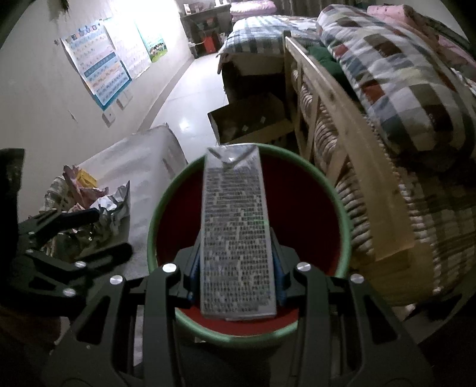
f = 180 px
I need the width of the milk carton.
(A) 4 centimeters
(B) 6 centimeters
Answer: A
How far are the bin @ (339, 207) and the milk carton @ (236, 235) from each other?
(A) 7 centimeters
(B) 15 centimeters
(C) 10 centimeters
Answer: B
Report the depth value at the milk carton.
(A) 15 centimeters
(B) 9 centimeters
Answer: B
